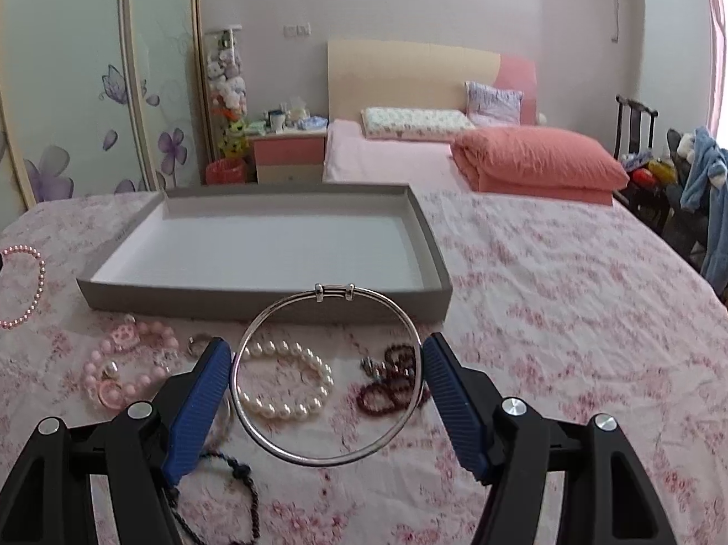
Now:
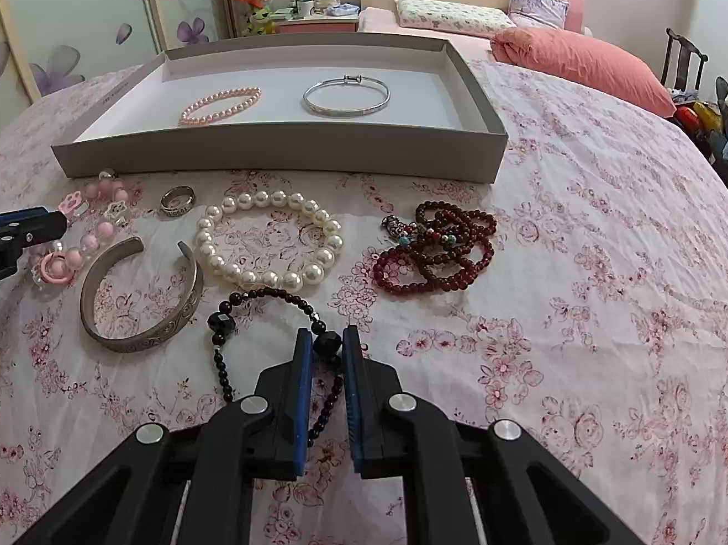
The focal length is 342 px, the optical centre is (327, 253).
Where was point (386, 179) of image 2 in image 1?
[361, 328]
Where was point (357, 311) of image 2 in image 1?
[347, 429]
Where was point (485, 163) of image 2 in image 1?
[437, 308]
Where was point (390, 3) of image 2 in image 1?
[356, 114]
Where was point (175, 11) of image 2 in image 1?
[157, 120]
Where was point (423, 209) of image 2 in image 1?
[390, 352]
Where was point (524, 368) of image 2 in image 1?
hidden
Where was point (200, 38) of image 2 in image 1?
[179, 149]
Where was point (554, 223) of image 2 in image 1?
[493, 345]
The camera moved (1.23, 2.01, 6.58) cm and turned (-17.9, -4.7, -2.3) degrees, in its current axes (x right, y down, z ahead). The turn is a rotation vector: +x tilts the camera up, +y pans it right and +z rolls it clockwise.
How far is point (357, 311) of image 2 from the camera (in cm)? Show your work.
Match in image 1: (347, 429)
Lens distortion: too large to triangulate
Depth by eye ≈ 13.8 cm
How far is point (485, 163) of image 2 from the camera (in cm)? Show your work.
Match in image 1: (437, 308)
Lens distortion: too large to triangulate
Depth by eye ≈ 17.1 cm
